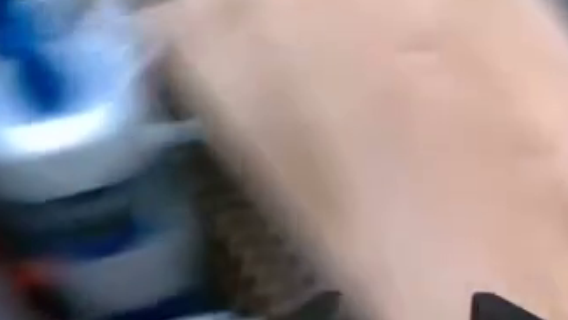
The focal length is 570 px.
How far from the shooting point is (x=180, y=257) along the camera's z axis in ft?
0.482

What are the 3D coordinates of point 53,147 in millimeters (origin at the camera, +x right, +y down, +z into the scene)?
(-38, -2, 102)

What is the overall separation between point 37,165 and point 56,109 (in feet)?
0.033

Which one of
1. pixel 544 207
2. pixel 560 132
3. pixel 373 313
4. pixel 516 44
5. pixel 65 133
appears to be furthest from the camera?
pixel 516 44

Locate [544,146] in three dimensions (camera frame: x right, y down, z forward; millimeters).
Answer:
(110, -6, 229)

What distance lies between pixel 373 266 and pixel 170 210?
0.290ft

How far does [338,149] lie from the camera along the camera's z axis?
0.730ft

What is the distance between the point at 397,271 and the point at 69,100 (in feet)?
0.420

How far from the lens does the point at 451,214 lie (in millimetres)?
208

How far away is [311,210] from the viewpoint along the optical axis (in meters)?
0.207

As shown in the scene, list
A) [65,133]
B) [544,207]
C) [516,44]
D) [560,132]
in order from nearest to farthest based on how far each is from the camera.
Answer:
[65,133] < [544,207] < [560,132] < [516,44]

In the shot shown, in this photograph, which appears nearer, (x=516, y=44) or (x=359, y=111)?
(x=359, y=111)

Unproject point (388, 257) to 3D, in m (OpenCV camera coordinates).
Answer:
(0.038, 0.035, 0.197)

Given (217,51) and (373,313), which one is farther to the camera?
(217,51)

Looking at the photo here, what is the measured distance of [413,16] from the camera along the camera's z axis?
26.8cm

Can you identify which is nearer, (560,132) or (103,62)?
(103,62)

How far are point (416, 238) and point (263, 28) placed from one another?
0.381 ft

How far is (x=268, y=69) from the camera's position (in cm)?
24.4

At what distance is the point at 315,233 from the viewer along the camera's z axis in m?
0.202

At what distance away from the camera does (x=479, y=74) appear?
0.819 ft

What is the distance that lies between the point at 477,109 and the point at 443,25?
0.050 meters

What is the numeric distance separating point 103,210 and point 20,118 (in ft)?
0.075

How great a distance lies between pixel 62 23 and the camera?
103mm
